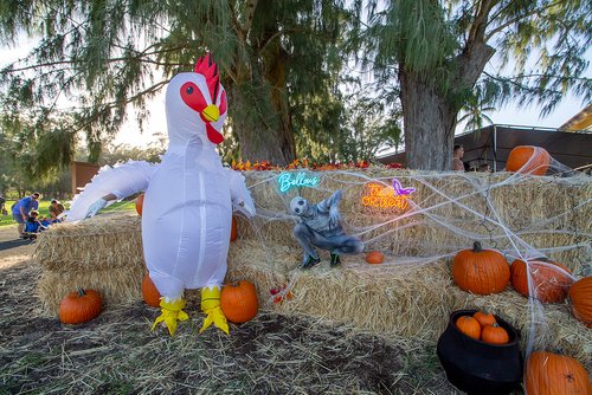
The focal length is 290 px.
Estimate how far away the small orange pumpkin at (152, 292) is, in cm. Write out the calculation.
Edge pixels: (143, 277), (158, 307)
Physical size ≈ 30.0 cm
Size in pixels = sqrt((158 - 143)^2 + (307 - 277)^2) = 34 px
Distance = focal length * physical size / size in pixels = 290 * 30.0 / 34 = 255.9 cm
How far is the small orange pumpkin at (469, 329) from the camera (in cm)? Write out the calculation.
Edge pixels: (455, 320), (480, 335)
Physical size ≈ 16.5 cm
Size in pixels = sqrt((480 - 455)^2 + (335 - 320)^2) = 29 px
Distance = focal length * physical size / size in pixels = 290 * 16.5 / 29 = 165.0 cm
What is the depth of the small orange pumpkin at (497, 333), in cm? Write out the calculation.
Edge pixels: (481, 333), (509, 337)
Physical size ≈ 16.1 cm
Size in pixels = sqrt((509 - 481)^2 + (337 - 333)^2) = 28 px
Distance = focal length * physical size / size in pixels = 290 * 16.1 / 28 = 166.8 cm
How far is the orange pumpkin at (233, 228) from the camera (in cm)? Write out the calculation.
Edge pixels: (234, 215), (232, 242)
Physical size ≈ 29.9 cm
Size in pixels = sqrt((234 - 232)^2 + (242 - 215)^2) = 27 px
Distance = focal length * physical size / size in pixels = 290 * 29.9 / 27 = 321.1 cm
